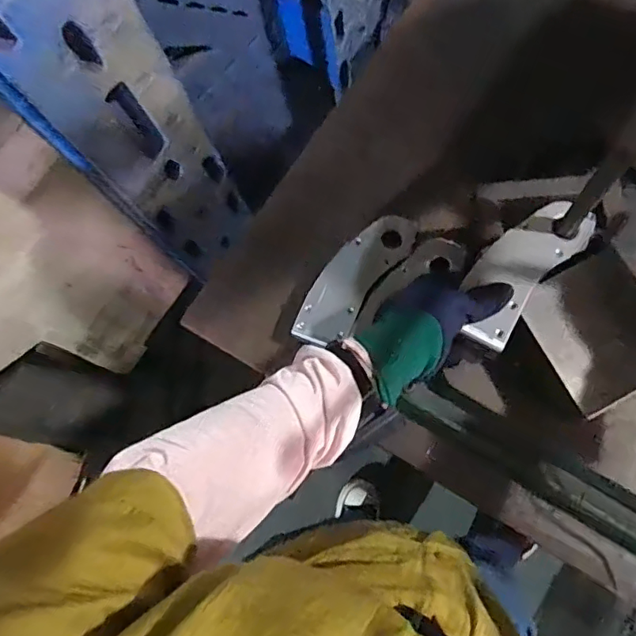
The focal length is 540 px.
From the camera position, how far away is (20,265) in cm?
88.2

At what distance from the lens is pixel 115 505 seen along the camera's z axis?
323 mm

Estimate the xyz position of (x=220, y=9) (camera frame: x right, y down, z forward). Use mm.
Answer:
(-138, -463, 810)

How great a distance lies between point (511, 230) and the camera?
0.50 m

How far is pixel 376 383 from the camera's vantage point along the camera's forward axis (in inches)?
16.87

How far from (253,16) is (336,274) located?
0.52 meters

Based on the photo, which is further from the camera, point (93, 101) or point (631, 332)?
point (93, 101)

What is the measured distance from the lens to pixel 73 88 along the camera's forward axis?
0.56 metres

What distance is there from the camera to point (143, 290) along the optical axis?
3.901ft

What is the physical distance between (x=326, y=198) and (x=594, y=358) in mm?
354

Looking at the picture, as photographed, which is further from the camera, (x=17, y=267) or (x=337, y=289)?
(x=17, y=267)

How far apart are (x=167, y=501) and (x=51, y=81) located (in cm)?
41.9

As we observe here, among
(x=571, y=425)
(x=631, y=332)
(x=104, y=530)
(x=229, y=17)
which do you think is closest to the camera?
(x=104, y=530)

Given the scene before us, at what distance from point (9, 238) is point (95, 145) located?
0.30m

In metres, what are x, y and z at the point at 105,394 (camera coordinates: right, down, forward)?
(-0.501, 0.180, 1.403)

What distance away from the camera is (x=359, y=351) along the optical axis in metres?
0.43

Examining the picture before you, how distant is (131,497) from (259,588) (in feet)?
0.34

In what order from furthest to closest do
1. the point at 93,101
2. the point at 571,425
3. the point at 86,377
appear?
the point at 86,377 → the point at 93,101 → the point at 571,425

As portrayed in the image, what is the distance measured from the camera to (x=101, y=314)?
114.0 centimetres

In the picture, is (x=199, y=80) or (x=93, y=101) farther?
(x=199, y=80)

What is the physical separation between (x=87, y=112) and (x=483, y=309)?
456 mm

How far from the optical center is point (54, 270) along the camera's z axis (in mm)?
932

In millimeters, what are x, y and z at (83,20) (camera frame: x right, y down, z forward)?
(-212, -277, 521)
